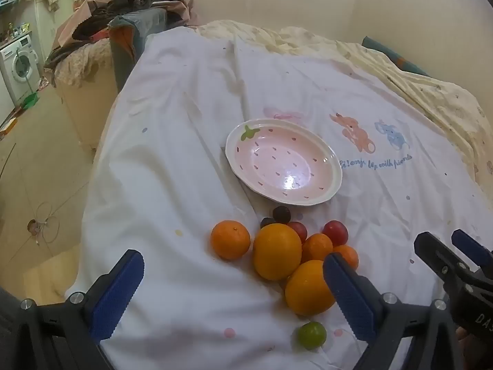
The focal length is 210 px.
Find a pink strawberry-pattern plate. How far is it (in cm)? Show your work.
Pixel: (284, 162)
Opposite edges: (227, 137), (340, 186)
Size in pixels = √((340 − 227)² + (186 − 137)²) = 123 px
Actual size ≈ 19.7 cm
Distance from the camera = focal length × actual size ÷ size in pixels = 210 × 19.7 ÷ 123 = 33.6 cm
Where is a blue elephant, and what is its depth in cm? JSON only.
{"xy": [397, 140], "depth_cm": 43.7}
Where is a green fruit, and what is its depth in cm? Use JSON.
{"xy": [311, 335], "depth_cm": 16.6}
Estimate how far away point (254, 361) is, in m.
0.155
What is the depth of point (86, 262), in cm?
20.6
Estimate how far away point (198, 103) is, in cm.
40.3
